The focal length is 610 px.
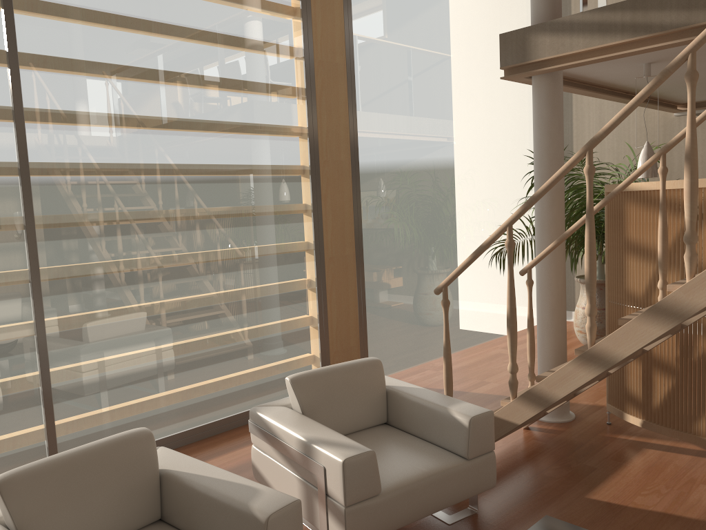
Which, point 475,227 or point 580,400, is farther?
point 475,227

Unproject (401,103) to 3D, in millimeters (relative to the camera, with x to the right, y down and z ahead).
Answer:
(452, -1503, 5682)

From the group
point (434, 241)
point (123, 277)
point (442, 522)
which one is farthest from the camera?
point (434, 241)

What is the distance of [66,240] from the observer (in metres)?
3.62

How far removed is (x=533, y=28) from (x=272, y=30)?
6.23 feet

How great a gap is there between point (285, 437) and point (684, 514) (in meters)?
2.00

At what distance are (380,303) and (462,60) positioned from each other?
272cm

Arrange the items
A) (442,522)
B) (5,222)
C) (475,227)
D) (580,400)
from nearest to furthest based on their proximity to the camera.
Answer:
1. (442,522)
2. (5,222)
3. (580,400)
4. (475,227)

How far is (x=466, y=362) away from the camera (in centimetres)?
599

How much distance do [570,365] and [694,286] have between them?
68cm

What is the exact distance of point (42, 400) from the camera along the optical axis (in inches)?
141

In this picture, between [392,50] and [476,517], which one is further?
[392,50]

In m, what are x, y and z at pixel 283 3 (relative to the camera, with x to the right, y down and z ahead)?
(-0.53, -2.00, 4.67)

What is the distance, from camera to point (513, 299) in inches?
123

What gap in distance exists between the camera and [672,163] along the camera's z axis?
6693mm

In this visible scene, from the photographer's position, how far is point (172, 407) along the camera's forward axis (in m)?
4.14

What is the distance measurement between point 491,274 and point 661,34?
3.66 meters

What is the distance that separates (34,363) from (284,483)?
67.3 inches

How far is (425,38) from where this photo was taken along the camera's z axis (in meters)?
5.89

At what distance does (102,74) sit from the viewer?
3.73m

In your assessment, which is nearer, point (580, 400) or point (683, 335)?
point (683, 335)

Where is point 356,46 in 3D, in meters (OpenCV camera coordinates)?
(0.03, -1.87, 5.24)

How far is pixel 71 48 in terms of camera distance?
142 inches
